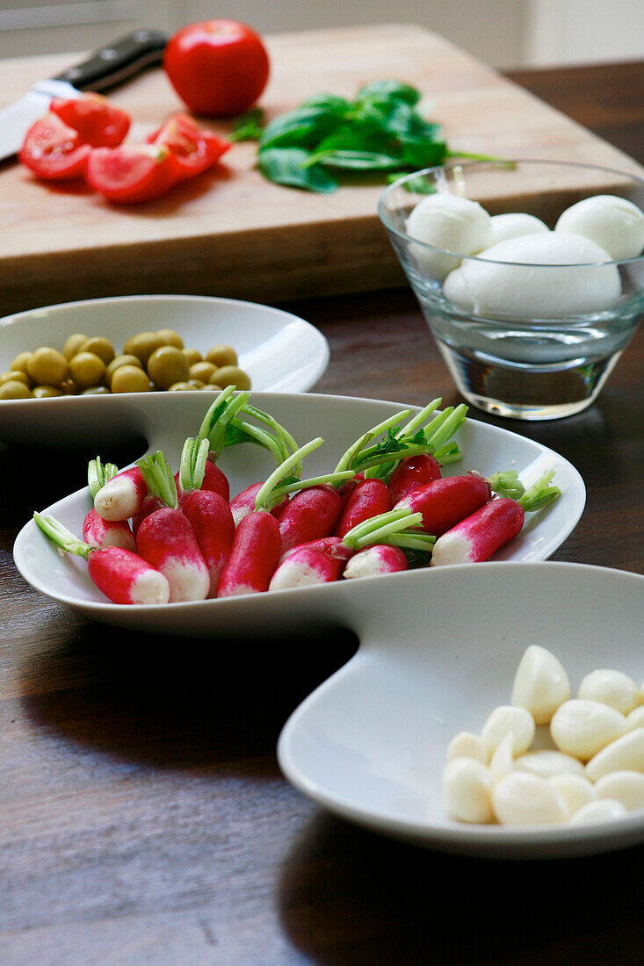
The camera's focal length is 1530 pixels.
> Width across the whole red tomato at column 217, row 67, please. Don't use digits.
Seven centimetres
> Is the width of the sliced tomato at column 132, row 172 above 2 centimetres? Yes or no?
Yes
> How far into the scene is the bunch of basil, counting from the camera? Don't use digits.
One hundred four centimetres
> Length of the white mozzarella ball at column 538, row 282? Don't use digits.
Eight centimetres
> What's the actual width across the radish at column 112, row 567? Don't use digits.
Two centimetres
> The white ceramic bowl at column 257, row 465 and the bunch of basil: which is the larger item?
The white ceramic bowl
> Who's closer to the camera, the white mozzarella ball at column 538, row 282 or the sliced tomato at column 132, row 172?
The white mozzarella ball
